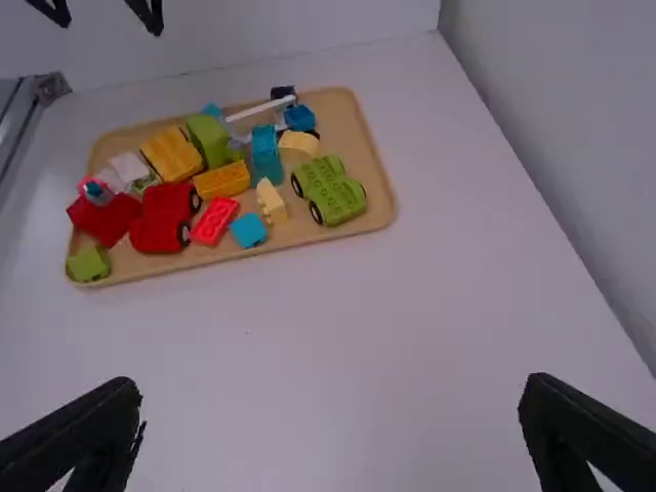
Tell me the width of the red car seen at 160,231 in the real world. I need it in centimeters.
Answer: My estimate is 5.9 centimeters.
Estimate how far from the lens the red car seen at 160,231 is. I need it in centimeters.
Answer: Somewhere near 44.0 centimeters.
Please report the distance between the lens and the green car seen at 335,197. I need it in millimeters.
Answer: Around 451 millimeters.
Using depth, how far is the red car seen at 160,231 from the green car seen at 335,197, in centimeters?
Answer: About 19.7 centimeters.
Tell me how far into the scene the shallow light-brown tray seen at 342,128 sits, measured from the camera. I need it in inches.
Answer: Roughly 21.6 inches.
